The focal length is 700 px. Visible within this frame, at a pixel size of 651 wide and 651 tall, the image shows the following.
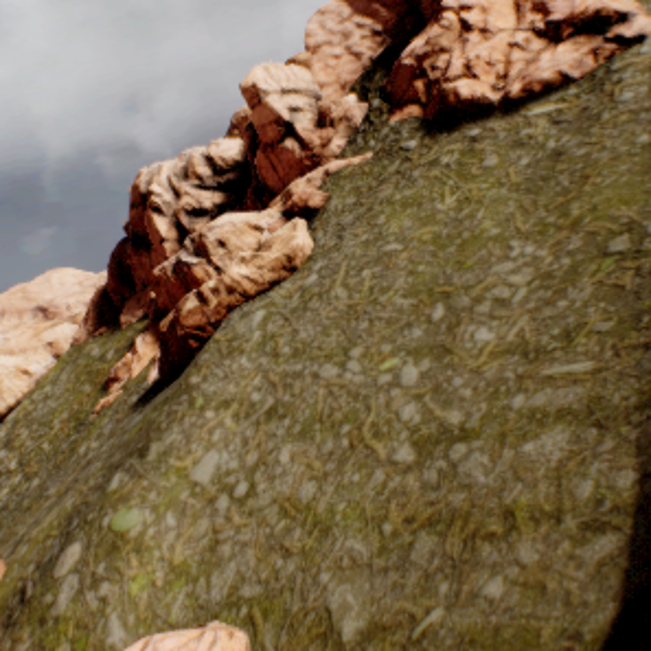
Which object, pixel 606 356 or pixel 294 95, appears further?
pixel 294 95

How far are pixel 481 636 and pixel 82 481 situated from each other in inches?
922

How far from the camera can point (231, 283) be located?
36787 mm

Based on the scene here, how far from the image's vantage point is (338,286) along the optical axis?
3337 centimetres

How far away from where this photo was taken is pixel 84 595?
25787 mm

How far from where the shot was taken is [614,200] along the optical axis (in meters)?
27.1

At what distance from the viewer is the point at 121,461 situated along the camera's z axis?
31.5 meters

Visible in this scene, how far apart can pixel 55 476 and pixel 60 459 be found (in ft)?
10.7

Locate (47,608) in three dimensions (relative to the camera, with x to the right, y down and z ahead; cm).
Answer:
(-1030, 1027, 2617)

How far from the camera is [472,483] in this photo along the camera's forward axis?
20728mm

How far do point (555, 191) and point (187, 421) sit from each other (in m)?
18.8

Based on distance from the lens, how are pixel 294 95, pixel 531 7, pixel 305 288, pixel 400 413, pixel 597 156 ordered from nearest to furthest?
pixel 400 413
pixel 597 156
pixel 305 288
pixel 531 7
pixel 294 95

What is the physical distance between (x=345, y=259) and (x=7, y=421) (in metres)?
38.1

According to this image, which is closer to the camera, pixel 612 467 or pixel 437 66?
pixel 612 467

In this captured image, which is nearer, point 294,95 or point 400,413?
point 400,413

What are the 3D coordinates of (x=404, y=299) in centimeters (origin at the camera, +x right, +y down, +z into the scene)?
(330, -125, 3033)

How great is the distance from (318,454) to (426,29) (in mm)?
31744

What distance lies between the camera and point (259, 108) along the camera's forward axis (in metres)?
49.7

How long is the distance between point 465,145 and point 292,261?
36.7 ft

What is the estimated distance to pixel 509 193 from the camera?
32.1 metres

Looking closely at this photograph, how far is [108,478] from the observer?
1223 inches

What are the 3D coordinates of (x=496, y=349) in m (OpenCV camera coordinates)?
(5.87, 0.73, 25.01)

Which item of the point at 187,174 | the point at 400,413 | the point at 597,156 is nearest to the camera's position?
the point at 400,413
